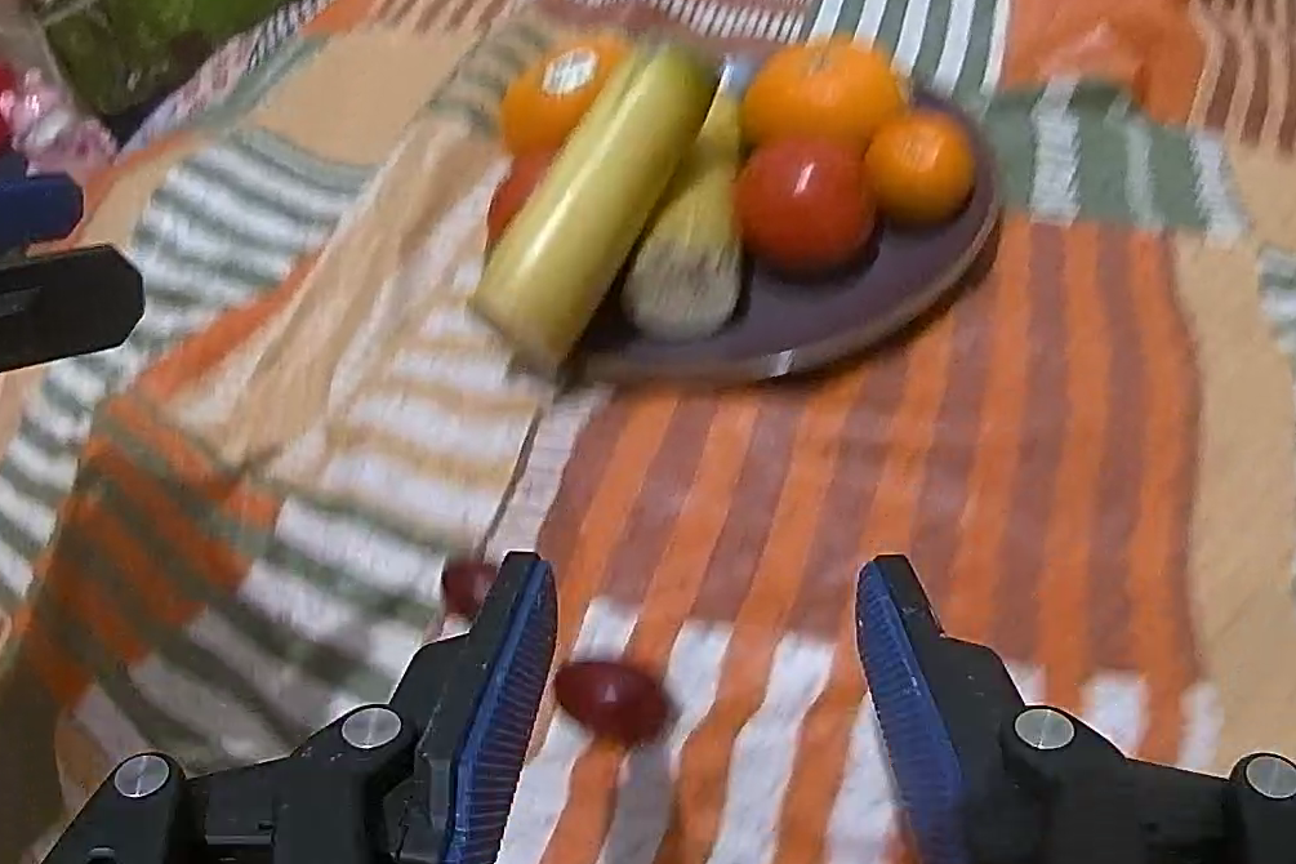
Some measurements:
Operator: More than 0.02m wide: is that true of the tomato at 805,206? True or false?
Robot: True.
